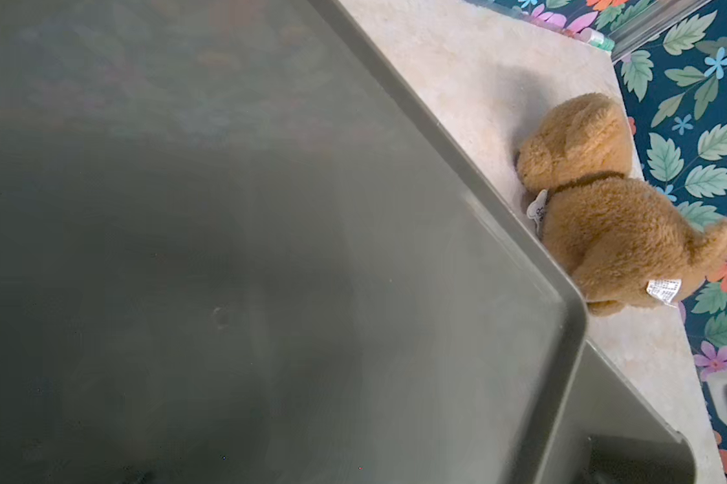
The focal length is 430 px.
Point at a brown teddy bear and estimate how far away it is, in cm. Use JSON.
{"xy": [616, 233], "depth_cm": 41.9}
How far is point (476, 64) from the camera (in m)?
0.535
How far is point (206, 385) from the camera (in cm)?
10.7
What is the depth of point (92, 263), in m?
0.101
